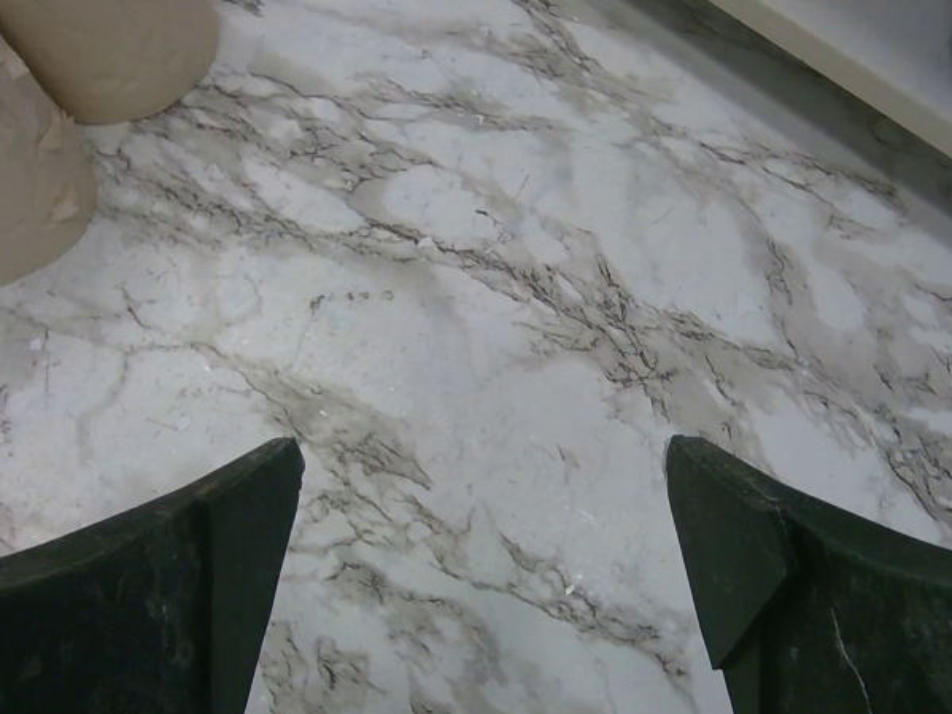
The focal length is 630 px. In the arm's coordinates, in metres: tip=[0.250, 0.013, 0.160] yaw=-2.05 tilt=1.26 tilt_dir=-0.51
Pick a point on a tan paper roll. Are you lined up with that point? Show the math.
Tan paper roll: pixel (115, 51)
Spot straight below the gripper: (459, 531)
Error right in the picture ~ -0.179 m
Error up in the picture ~ 0.227 m
Picture right, in the arm's axes = (cos(yaw), sin(yaw)) = (cos(-2.05), sin(-2.05)) = (-0.461, -0.887)
Picture up, in the arm's axes = (-sin(yaw), cos(yaw)) = (0.887, -0.461)
Move = error right * picture right + error up * picture up = -0.179 * (-0.461, -0.887) + 0.227 * (0.887, -0.461) = (0.284, 0.054) m
New position = tip + move = (0.250, 0.013) + (0.284, 0.054) = (0.534, 0.067) m
Distance to move = sqrt(0.284**2 + 0.054**2) = 0.289 m
Lined up (within 0.02 m)? 0.289 >= 0.02, so no
